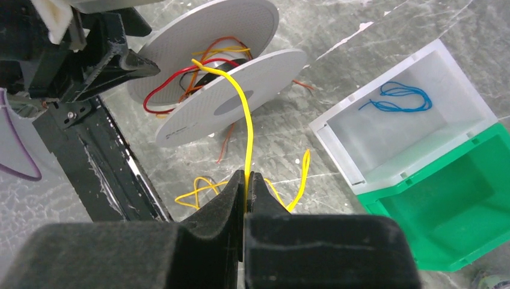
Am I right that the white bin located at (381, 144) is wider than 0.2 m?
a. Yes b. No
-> b
